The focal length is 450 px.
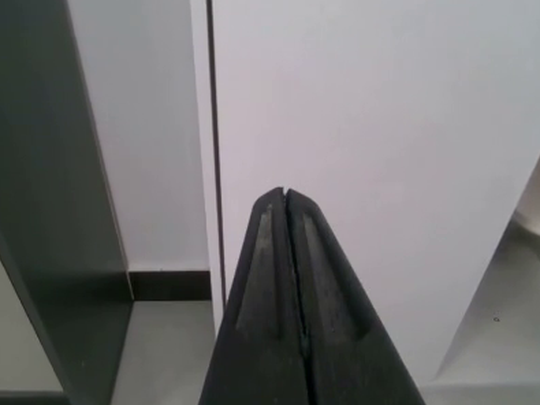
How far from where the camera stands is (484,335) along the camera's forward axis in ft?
2.01

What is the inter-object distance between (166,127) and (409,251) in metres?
0.37

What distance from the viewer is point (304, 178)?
0.35 metres

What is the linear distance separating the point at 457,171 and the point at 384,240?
3.18 inches

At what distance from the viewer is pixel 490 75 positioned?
0.31m

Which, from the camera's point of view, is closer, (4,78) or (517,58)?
(517,58)

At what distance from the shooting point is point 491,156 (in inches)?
13.63

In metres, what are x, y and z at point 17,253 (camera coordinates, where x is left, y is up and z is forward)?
(0.224, -0.045, 0.392)

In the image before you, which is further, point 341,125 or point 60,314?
point 60,314

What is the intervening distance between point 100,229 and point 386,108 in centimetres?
45.0

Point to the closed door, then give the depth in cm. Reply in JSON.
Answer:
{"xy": [387, 136], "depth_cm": 32.8}

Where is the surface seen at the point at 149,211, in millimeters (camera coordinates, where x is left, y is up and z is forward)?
(188, -14, 701)

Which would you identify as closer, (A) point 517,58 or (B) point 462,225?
(A) point 517,58

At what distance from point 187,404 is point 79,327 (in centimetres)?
22.3

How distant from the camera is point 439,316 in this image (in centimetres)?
46.4

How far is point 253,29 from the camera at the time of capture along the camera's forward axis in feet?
0.91

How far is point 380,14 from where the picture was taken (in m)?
0.28

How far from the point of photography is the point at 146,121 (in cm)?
60.9
